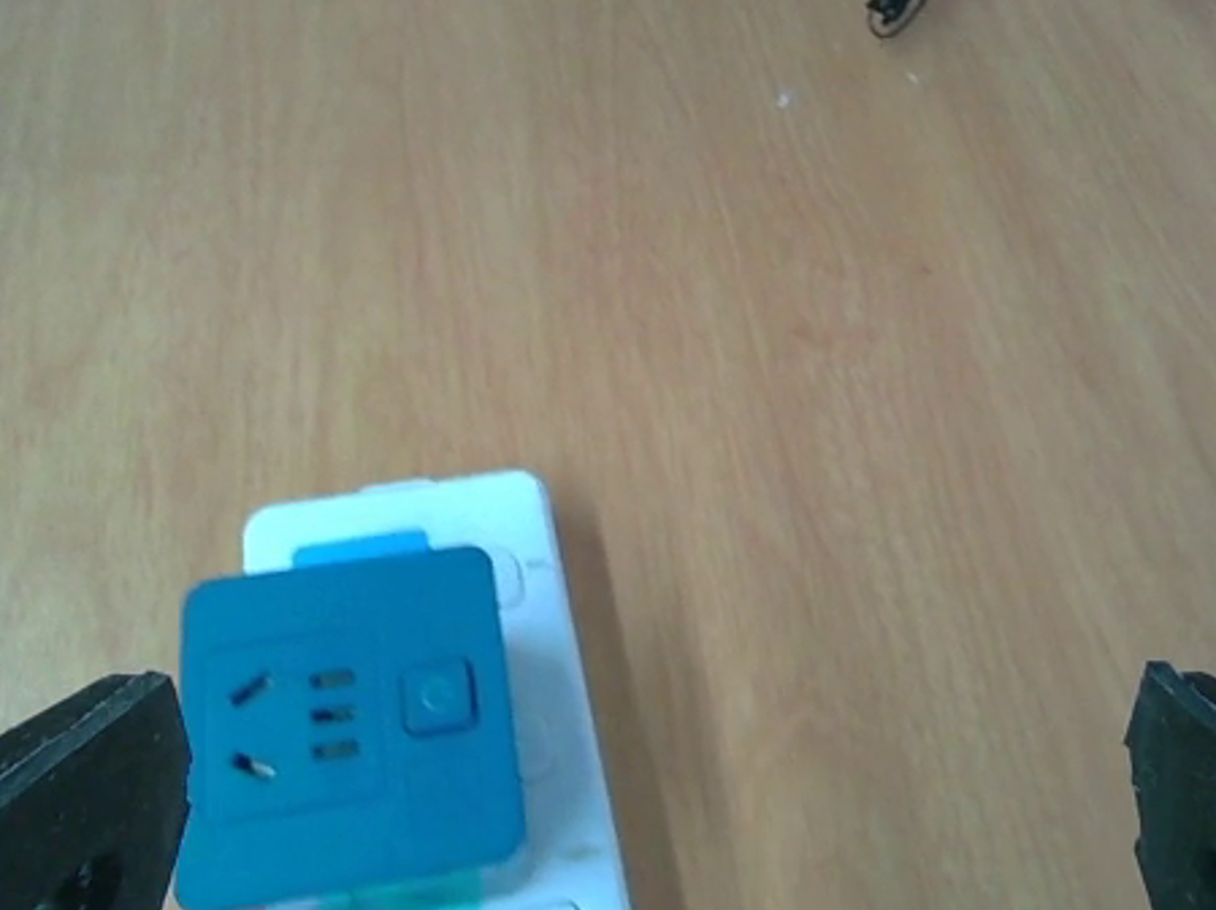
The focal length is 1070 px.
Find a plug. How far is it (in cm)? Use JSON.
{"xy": [345, 689], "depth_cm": 19.4}
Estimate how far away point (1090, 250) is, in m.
0.404
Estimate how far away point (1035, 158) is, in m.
0.426
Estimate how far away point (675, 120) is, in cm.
40.8
